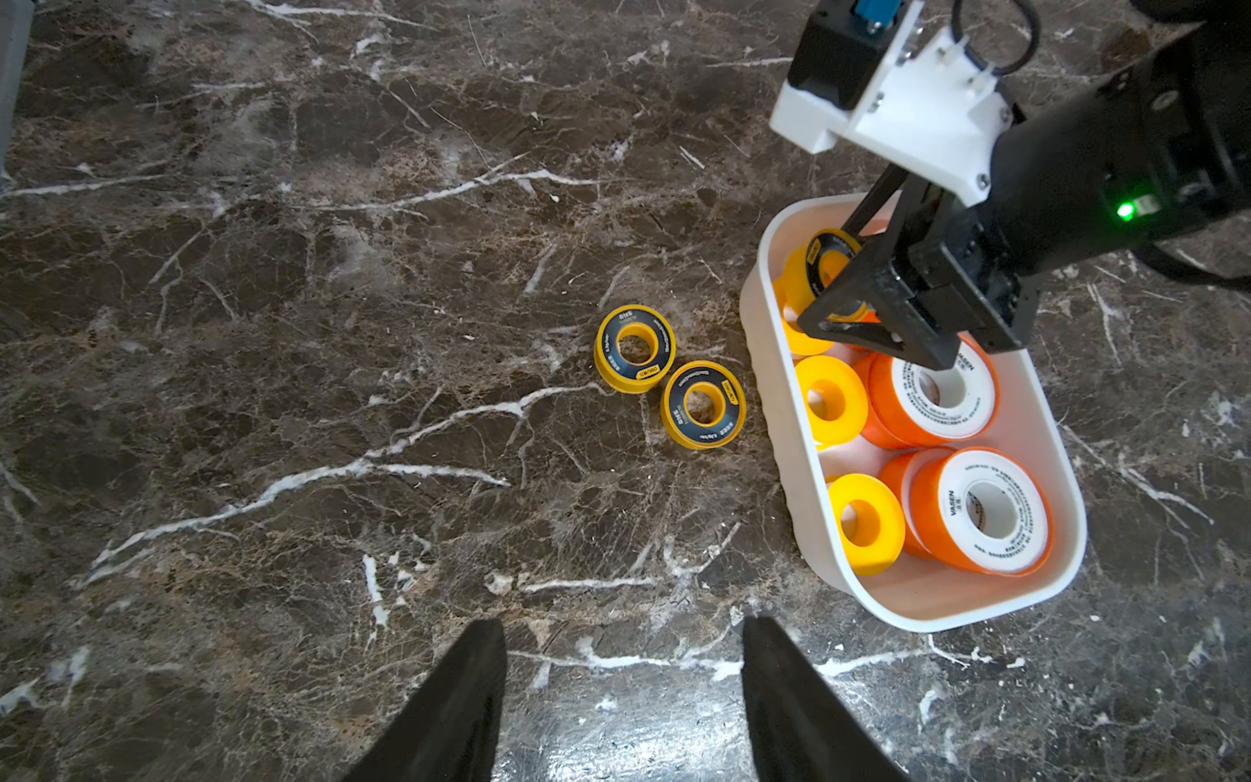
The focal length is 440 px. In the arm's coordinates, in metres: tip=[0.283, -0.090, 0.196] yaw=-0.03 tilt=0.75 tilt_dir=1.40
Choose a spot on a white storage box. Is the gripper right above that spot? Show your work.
White storage box: pixel (779, 405)
Going straight down, the gripper lands at: (583, 562)
Gap right in the picture ≈ 0.119 m
Gap up in the picture ≈ 0.087 m
Picture right, in the arm's axes = (cos(yaw), sin(yaw)) = (cos(-0.03), sin(-0.03)) = (1.000, -0.030)
Picture up, in the arm's axes = (-sin(yaw), cos(yaw)) = (0.030, 1.000)
Move = gap right × picture right + gap up × picture up = 0.119 × (1.000, -0.030) + 0.087 × (0.030, 1.000) = (0.122, 0.083) m
New position = tip + move = (0.283, -0.090) + (0.122, 0.083) = (0.405, -0.007) m
Distance to move = √(0.122² + 0.083²) = 0.148 m
Lined up (within 0.02 m)? 0.148 ≥ 0.02, so no
